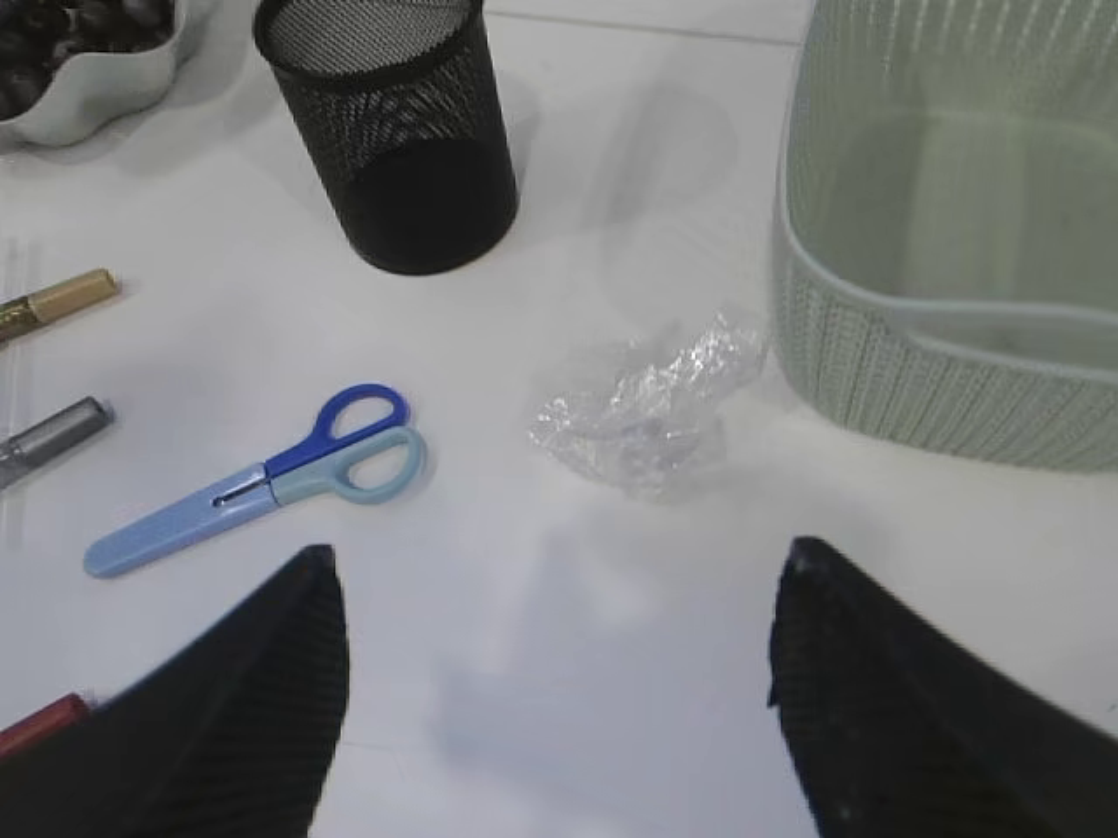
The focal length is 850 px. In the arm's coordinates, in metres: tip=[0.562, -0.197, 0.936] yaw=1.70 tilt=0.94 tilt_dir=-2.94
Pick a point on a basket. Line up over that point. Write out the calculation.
Basket: pixel (945, 231)
Spot straight below the gripper: (596, 726)
Gap right in the picture ≈ 0.147 m
Gap up in the picture ≈ 0.185 m
Picture right, in the arm's axes = (cos(yaw), sin(yaw)) = (cos(1.70), sin(1.70)) = (-0.129, 0.992)
Picture up, in the arm's axes = (-sin(yaw), cos(yaw)) = (-0.992, -0.129)
Move = gap right × picture right + gap up × picture up = 0.147 × (-0.129, 0.992) + 0.185 × (-0.992, -0.129) = (-0.202, 0.122) m
New position = tip + move = (0.562, -0.197) + (-0.202, 0.122) = (0.360, -0.075) m
Distance to move = √((-0.202)² + 0.122²) = 0.236 m
Lined up already (within 0.02 m)? 0.236 ≥ 0.02, so no
